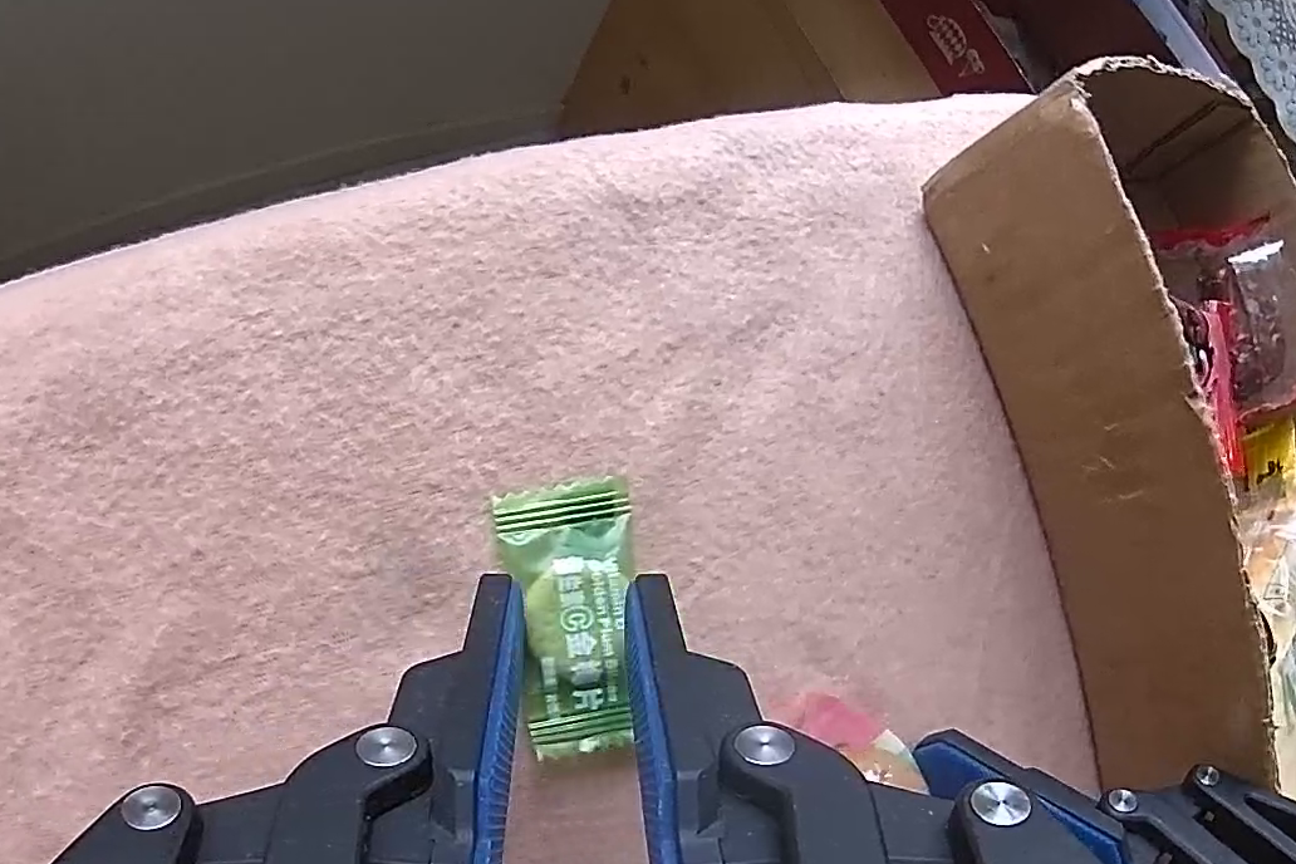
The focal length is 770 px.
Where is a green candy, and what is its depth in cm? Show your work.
Position in the image: (570, 633)
Endpoints: (556, 486), (602, 752)
Span in pixels = sqrt((602 - 556)**2 + (752 - 486)**2) = 270 px
Real span ~ 4.7 cm
Distance = focal length * real span / span in pixels = 770 * 4.7 / 270 = 13.4 cm
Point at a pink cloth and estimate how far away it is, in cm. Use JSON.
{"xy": [84, 420], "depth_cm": 11.5}
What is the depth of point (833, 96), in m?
0.566
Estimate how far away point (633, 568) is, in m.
0.128
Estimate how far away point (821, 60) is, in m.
0.565
